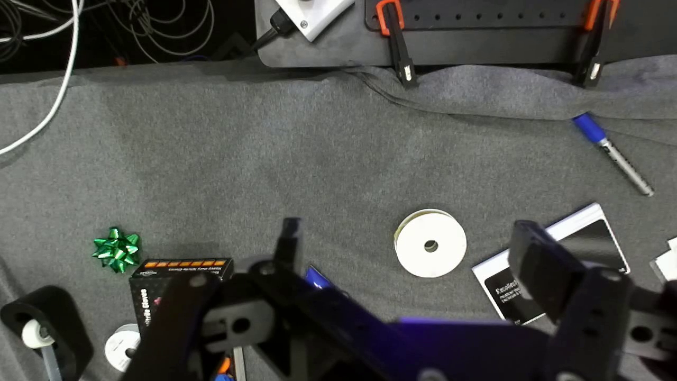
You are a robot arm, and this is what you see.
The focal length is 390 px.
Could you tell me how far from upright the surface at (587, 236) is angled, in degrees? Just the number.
89
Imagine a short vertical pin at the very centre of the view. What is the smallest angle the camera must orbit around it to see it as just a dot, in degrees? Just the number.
16
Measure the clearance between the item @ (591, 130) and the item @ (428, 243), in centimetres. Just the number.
21
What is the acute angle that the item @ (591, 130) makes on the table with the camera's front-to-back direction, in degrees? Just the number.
48
